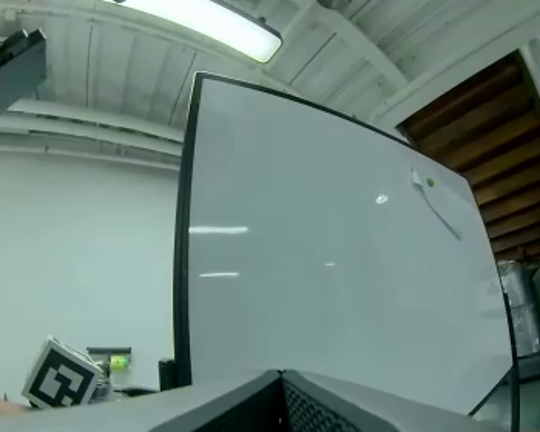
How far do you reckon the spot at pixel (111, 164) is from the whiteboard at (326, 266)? around 227.0 centimetres
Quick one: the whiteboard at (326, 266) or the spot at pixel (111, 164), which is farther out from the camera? the spot at pixel (111, 164)
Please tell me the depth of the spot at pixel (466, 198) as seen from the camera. around 85.1 centimetres
